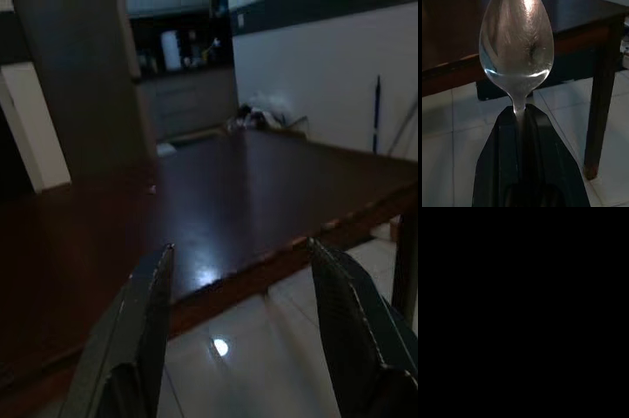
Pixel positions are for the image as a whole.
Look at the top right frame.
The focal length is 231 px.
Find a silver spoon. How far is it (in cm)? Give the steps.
Location: (516, 34)
Edge pixels: (479, 49), (553, 49)
Size in the image = 553 - 479 = 74 px
True size ~ 3.9 cm
Distance = focal length * true size / size in the image = 231 * 3.9 / 74 = 12.2 cm
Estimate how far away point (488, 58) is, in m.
0.118
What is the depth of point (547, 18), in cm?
11.8
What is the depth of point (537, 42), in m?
0.113
